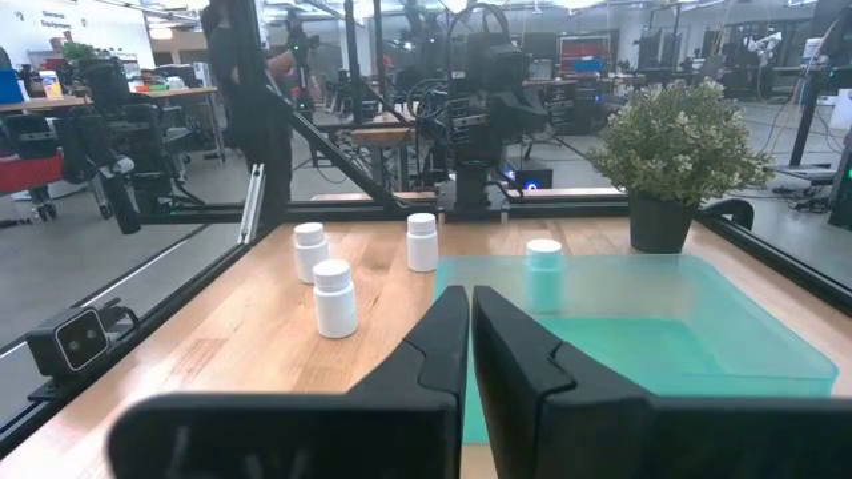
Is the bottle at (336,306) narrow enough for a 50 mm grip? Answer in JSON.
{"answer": true}
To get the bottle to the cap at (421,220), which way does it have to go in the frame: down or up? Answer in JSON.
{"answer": "up"}
